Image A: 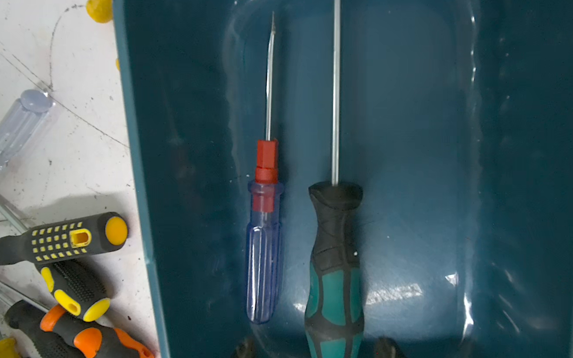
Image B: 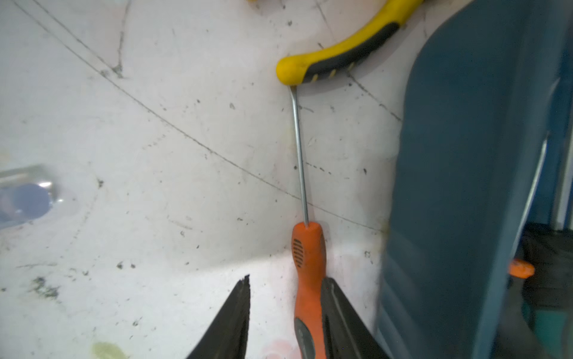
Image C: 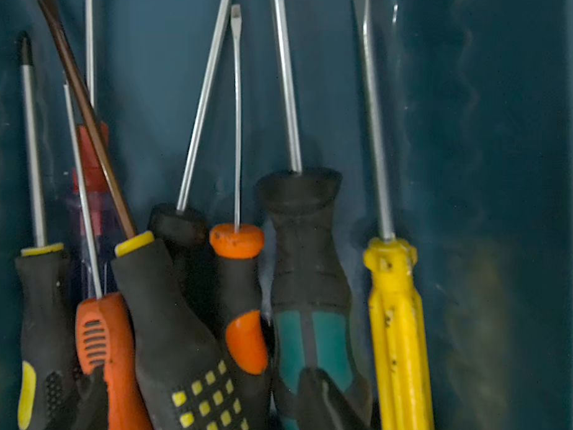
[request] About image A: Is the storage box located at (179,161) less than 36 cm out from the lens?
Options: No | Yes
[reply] Yes
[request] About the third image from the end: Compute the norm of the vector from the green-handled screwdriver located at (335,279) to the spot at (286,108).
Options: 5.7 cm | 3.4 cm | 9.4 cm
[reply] 9.4 cm
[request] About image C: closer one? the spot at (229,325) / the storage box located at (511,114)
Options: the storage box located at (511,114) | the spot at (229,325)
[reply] the storage box located at (511,114)
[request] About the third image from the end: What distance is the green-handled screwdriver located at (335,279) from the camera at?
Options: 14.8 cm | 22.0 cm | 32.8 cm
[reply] 14.8 cm
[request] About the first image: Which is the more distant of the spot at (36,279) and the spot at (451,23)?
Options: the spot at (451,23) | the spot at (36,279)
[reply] the spot at (36,279)
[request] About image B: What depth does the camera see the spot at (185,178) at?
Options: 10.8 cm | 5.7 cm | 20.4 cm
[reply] 10.8 cm
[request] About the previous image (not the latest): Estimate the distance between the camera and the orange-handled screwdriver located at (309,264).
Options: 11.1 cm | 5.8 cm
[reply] 11.1 cm
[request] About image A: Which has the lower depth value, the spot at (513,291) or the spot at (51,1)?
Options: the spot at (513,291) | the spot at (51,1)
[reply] the spot at (513,291)
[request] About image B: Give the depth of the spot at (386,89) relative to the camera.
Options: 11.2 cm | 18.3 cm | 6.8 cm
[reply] 11.2 cm
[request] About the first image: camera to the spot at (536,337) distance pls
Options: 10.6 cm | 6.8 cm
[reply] 10.6 cm
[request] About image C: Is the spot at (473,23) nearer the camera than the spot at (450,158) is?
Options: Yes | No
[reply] Yes
